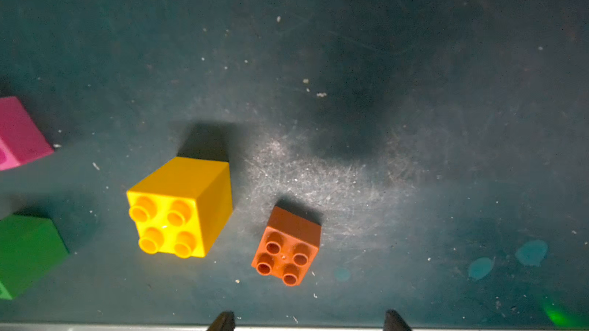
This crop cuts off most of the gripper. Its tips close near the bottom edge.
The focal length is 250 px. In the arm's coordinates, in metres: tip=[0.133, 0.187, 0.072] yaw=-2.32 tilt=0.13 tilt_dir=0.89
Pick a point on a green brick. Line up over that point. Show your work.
Green brick: at (26, 257)
Spot straight below the gripper: (312, 247)
Error right in the image: about -0.184 m
Error up in the image: about -0.022 m
Image right, in the arm's axes = (cos(yaw), sin(yaw)) = (cos(-2.32), sin(-2.32)) = (-0.681, -0.732)
Image up, in the arm's axes = (-sin(yaw), cos(yaw)) = (0.732, -0.681)
Move = error right * image right + error up * image up = -0.184 * (-0.681, -0.732) + (-0.022) * (0.732, -0.681) = (0.109, 0.150) m
New position = tip + move = (0.133, 0.187) + (0.109, 0.150) = (0.242, 0.337) m
Distance to move = sqrt(0.109^2 + 0.150^2) = 0.185 m
Lined up before moving (within 0.02 m)? 0.185 >= 0.02, so no
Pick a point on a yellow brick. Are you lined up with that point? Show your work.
Yellow brick: at (180, 201)
Spot straight below the gripper: (312, 247)
Error right in the image: about -0.057 m
Error up in the image: about 0.034 m
Image right, in the arm's axes = (cos(yaw), sin(yaw)) = (cos(-2.32), sin(-2.32)) = (-0.681, -0.732)
Image up, in the arm's axes = (-sin(yaw), cos(yaw)) = (0.732, -0.681)
Move = error right * image right + error up * image up = -0.057 * (-0.681, -0.732) + 0.034 * (0.732, -0.681) = (0.064, 0.019) m
New position = tip + move = (0.133, 0.187) + (0.064, 0.019) = (0.197, 0.206) m
Distance to move = sqrt(0.064^2 + 0.019^2) = 0.067 m
Lined up (within 0.02 m)? 0.067 >= 0.02, so no
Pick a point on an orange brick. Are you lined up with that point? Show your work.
Orange brick: at (289, 245)
Spot straight below the gripper: (312, 247)
Error right in the image: about -0.012 m
Error up in the image: about 0.000 m
Image right, in the arm's axes = (cos(yaw), sin(yaw)) = (cos(-2.32), sin(-2.32)) = (-0.681, -0.732)
Image up, in the arm's axes = (-sin(yaw), cos(yaw)) = (0.732, -0.681)
Move = error right * image right + error up * image up = -0.012 * (-0.681, -0.732) + 0.000 * (0.732, -0.681) = (0.008, 0.009) m
New position = tip + move = (0.133, 0.187) + (0.008, 0.009) = (0.141, 0.196) m
Distance to move = sqrt(0.008^2 + 0.009^2) = 0.012 m
Lined up (within 0.02 m)? 0.012 < 0.02, so yes
